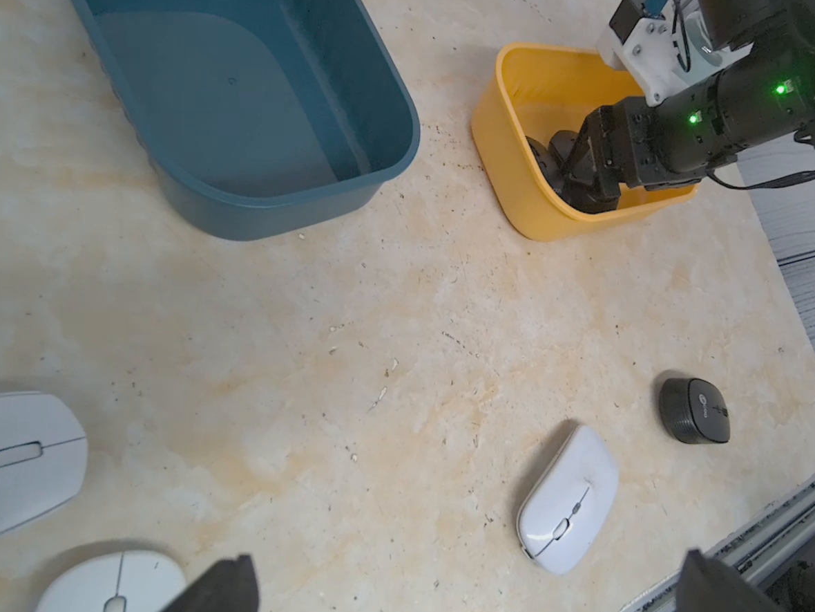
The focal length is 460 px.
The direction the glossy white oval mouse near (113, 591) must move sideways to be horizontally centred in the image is right.
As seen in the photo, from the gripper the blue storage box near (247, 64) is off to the left.
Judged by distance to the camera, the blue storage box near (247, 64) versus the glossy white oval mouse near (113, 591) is farther.
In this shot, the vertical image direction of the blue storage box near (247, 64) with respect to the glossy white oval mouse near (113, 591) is up.
